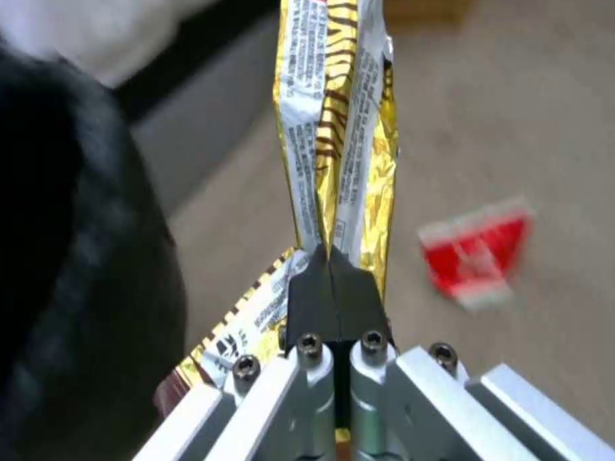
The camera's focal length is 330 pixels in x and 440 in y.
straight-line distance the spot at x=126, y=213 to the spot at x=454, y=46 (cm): 114.9
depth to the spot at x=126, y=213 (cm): 18.2
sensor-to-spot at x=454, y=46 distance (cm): 106.8
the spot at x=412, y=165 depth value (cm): 73.7
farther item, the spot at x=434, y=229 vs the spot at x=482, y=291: spot at x=434, y=229
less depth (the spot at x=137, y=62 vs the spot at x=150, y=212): spot at x=150, y=212
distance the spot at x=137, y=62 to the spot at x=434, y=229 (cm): 62.1
